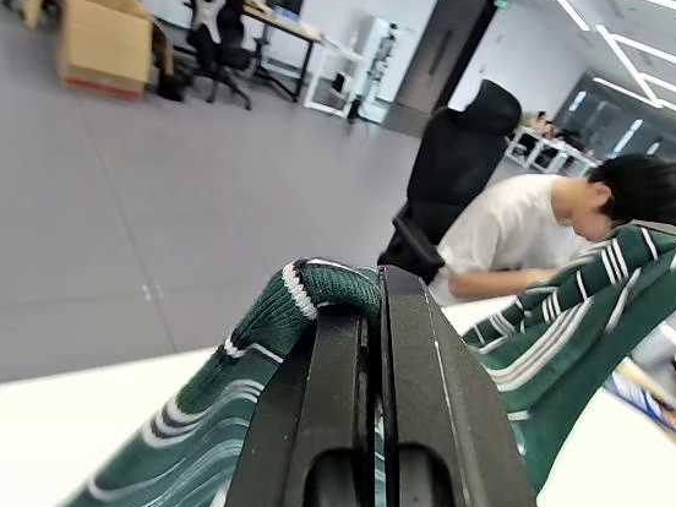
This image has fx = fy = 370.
Query: Quick one: the spot at (153, 458) or the seated person at (540, 228), which is farther out from the camera? Use a full sentence.
Result: In this photo, of the seated person at (540, 228) and the spot at (153, 458), the more distant one is the seated person at (540, 228).
Query: camera to the spot at (225, 382) distance pls
[cm] Use a full sentence.
Result: The spot at (225, 382) sits 8.6 centimeters from the camera.
Query: dist the spot at (225, 382) to the spot at (522, 228) (cm)? Use a full sentence.
Result: The actual distance between the spot at (225, 382) and the spot at (522, 228) is close to 102.5 centimeters.
Query: The spot at (525, 239) is further than the spot at (296, 290) by how much (cm)? Use a full sentence.
Result: The depth of the spot at (525, 239) minus the depth of the spot at (296, 290) comes out to 89.9 centimeters.
Query: Would you say the spot at (595, 210) or the spot at (179, 452) is farther from the camera? Use a full sentence.
Result: For the spot at (595, 210) versus the spot at (179, 452), the deeper object is the spot at (595, 210).
Query: Guess how far the spot at (522, 228) is from the lens. [cm] Use a full sentence.
Result: By my estimate, the spot at (522, 228) is 97.0 centimeters from the camera.
